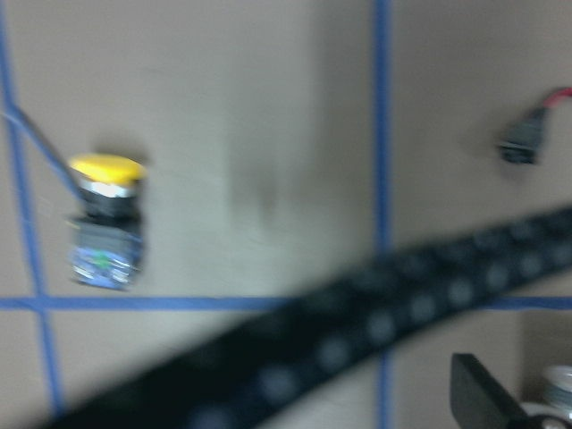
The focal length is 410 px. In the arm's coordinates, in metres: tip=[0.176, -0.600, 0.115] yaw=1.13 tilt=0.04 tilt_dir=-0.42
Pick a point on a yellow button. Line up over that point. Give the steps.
Yellow button: pixel (100, 167)
Where the gripper would land: (307, 270)
Gap right in the image ~ -0.125 m
Gap up in the image ~ 0.075 m
Image right, in the arm's axes = (cos(yaw), sin(yaw)) = (cos(1.13), sin(1.13)) = (0.427, 0.904)
Image up, in the arm's axes = (-sin(yaw), cos(yaw)) = (-0.904, 0.427)
Move = gap right * image right + gap up * image up = -0.125 * (0.427, 0.904) + 0.075 * (-0.904, 0.427) = (-0.121, -0.081) m
Target = tip + move = (0.176, -0.600) + (-0.121, -0.081) = (0.055, -0.681) m
Distance to move = sqrt((-0.121)**2 + (-0.081)**2) = 0.146 m
Lined up already (within 0.02 m)? 0.146 >= 0.02, so no
